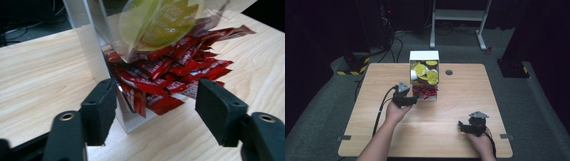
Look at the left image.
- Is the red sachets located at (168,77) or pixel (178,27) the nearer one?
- pixel (178,27)
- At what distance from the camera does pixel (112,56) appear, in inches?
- about 5.0 inches
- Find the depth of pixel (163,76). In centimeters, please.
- about 14.4 centimeters
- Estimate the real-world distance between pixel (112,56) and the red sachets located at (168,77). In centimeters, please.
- about 5.7 centimeters
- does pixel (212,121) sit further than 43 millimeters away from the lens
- yes
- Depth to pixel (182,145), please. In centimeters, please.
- about 19.5 centimeters
